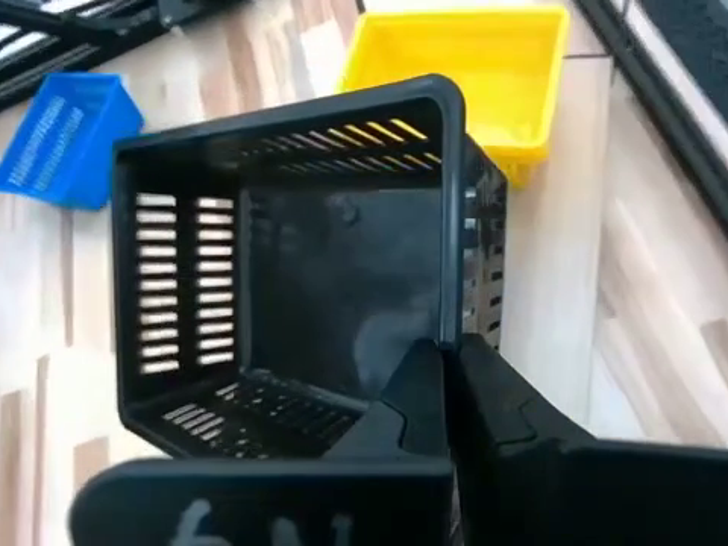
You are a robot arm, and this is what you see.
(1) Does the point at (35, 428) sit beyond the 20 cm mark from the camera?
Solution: yes
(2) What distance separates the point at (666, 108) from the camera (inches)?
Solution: 15.2 in
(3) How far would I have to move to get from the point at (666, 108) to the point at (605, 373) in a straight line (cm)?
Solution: 22.2 cm
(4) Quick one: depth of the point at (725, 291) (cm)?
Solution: 33.7 cm
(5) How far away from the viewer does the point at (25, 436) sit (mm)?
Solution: 479 mm
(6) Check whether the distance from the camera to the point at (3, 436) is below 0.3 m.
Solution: no
